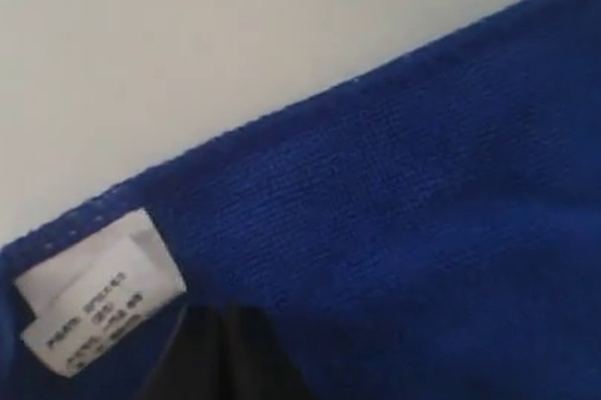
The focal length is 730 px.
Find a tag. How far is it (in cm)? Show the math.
Position in the image: (122, 287)
Endpoints: (42, 360), (155, 261)
Span in the image = √((155 − 42)² + (360 − 261)²) = 150 px
True span ≈ 2.7 cm
Depth = focal length × true span ÷ span in the image = 730 × 2.7 ÷ 150 = 13.1 cm
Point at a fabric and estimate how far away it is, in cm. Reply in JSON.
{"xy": [457, 228], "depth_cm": 13.6}
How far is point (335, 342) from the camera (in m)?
0.133
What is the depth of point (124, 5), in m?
0.150
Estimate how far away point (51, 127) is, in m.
0.149
